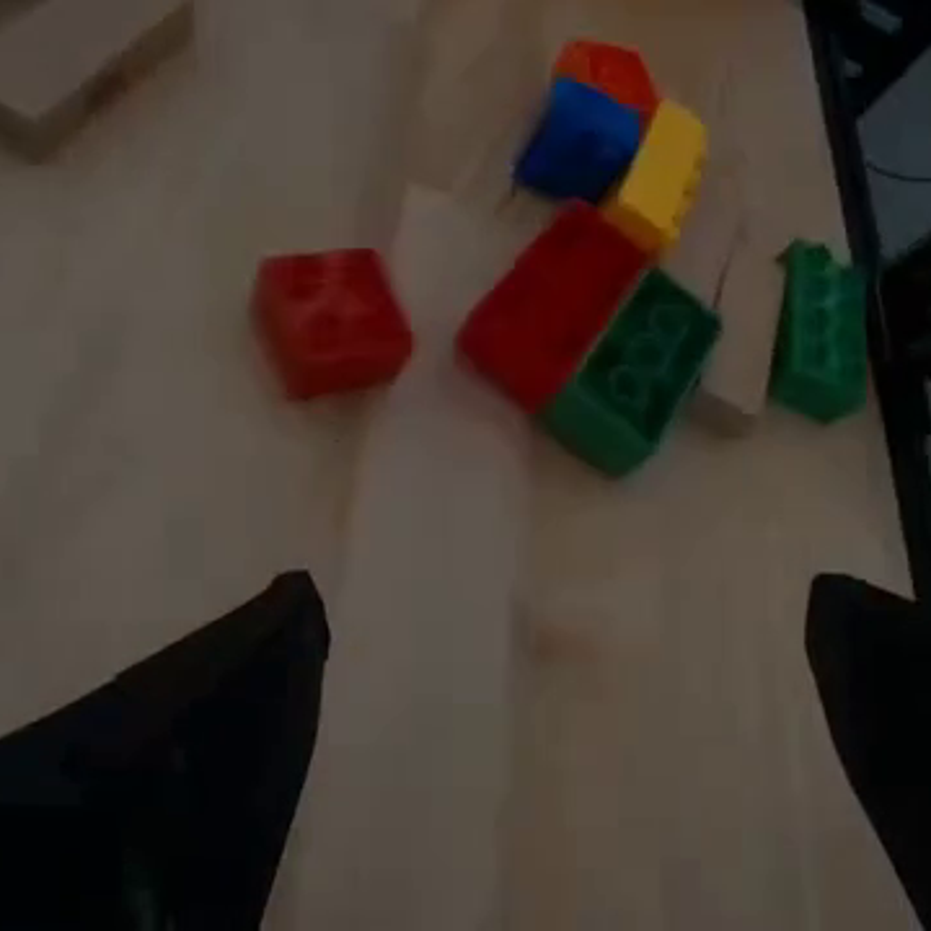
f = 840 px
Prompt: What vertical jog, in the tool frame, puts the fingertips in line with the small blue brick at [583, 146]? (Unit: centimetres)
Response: 6 centimetres up

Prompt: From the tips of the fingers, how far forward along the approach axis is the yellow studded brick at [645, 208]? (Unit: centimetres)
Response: approx. 18 centimetres

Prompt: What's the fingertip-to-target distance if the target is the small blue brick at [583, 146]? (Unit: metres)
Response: approx. 0.21 metres

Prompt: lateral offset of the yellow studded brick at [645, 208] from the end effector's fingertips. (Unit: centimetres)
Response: 4 centimetres right

